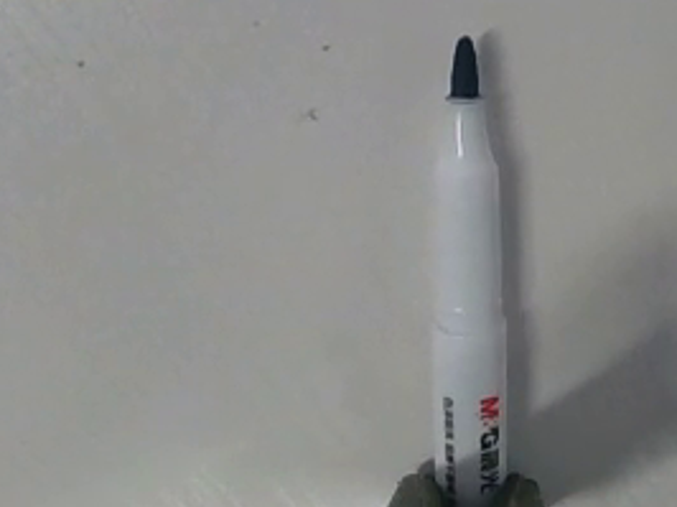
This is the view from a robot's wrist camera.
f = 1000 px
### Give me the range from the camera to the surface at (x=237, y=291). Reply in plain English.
It's roughly 12.8 cm from the lens.

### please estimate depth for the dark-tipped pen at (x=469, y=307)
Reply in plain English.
Maybe 12.1 cm.

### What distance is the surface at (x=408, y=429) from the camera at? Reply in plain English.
Looks like 13.2 cm.

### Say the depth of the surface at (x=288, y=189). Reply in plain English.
Looks like 12.1 cm.

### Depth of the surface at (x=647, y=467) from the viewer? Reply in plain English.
12.8 cm or so.

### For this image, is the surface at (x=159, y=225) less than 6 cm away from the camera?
Nope

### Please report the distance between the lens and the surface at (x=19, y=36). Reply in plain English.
It's roughly 11.9 cm from the lens.

